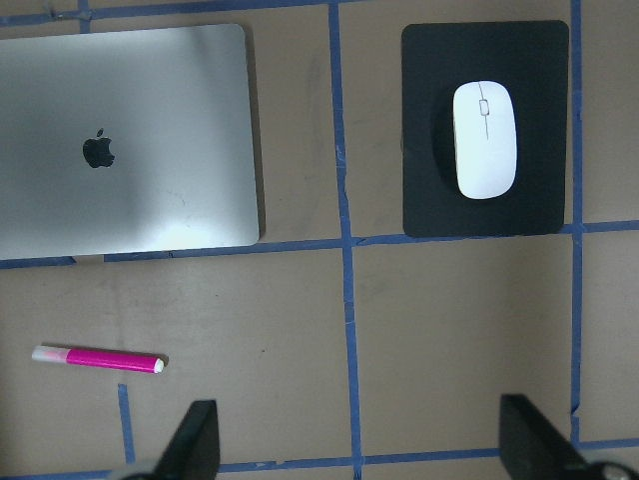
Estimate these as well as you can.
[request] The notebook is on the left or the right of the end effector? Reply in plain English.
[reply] Left, I think.
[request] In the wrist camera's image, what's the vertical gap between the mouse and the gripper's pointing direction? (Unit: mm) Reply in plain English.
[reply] It's 154 mm up.
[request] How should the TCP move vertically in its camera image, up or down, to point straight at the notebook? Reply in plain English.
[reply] Up in the wrist-cam view.
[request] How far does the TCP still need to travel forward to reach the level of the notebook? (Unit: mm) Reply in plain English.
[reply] Approximately 312 mm.
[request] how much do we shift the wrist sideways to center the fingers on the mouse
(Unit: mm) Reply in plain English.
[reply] That's 139 mm to the right.
